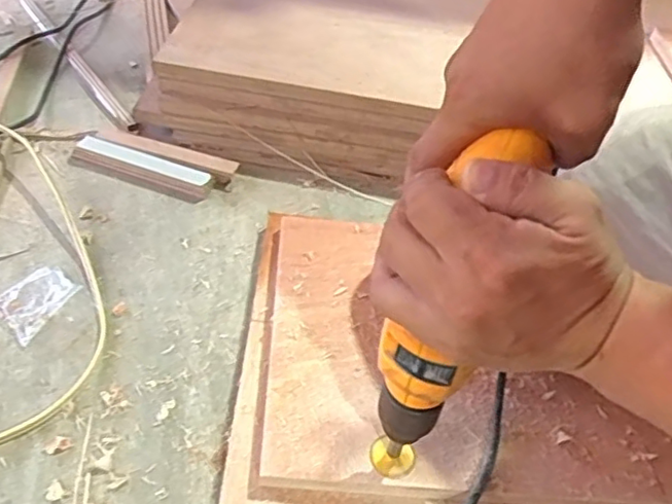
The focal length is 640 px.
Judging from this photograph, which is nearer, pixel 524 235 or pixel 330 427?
pixel 524 235

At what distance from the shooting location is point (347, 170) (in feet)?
2.61

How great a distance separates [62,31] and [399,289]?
32.97 inches

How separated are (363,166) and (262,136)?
130 millimetres

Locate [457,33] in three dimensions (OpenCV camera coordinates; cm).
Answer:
(16.6, -30.0, 88.5)

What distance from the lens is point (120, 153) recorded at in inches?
29.46

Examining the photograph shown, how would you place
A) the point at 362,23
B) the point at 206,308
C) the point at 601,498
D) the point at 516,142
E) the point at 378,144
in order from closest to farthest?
1. the point at 516,142
2. the point at 601,498
3. the point at 206,308
4. the point at 378,144
5. the point at 362,23

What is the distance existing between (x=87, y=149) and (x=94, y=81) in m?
0.16

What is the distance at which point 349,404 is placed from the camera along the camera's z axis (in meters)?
0.52

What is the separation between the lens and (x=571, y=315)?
0.29 m

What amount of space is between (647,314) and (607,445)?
0.29 m

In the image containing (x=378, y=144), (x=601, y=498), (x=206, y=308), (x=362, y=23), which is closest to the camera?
(x=601, y=498)

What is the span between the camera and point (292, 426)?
1.642 feet

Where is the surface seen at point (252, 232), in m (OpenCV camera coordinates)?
(-0.093, -0.021, 0.705)

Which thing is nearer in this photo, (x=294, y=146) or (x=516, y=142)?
(x=516, y=142)

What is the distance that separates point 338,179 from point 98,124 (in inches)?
12.40

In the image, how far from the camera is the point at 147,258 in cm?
65.9

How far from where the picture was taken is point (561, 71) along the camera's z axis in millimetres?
286

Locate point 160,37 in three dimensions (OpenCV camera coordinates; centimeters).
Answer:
(-27.6, -33.7, 98.9)

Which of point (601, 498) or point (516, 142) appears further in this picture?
point (601, 498)

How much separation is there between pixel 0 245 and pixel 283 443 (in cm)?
37.6

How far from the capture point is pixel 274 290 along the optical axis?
0.62m

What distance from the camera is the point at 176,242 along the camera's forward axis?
678 millimetres
